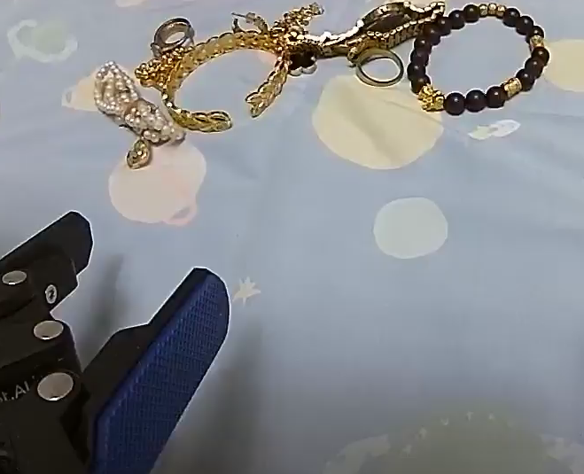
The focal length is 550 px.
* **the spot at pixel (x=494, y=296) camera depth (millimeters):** 158
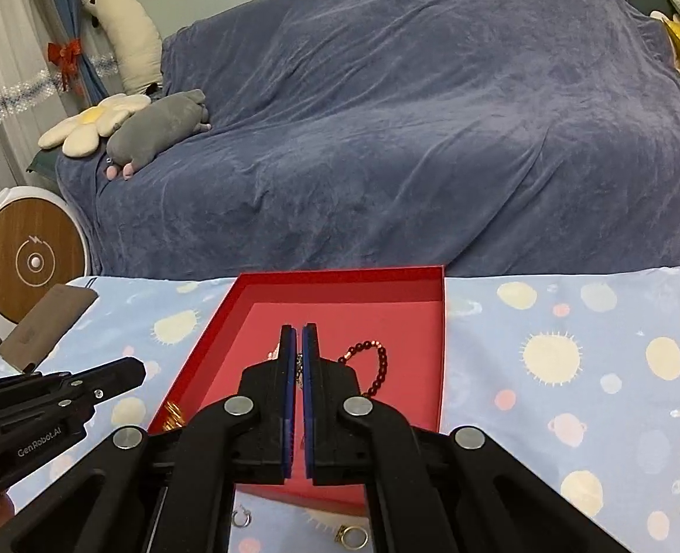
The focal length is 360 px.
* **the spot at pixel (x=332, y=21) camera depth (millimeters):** 1014
